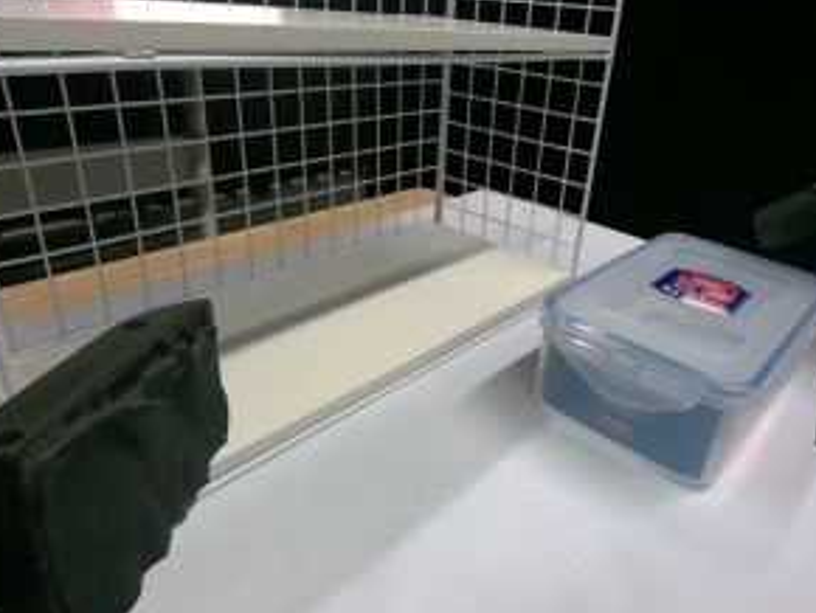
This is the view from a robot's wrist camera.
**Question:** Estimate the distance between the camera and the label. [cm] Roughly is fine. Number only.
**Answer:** 38

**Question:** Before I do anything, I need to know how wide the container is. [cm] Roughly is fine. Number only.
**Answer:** 13

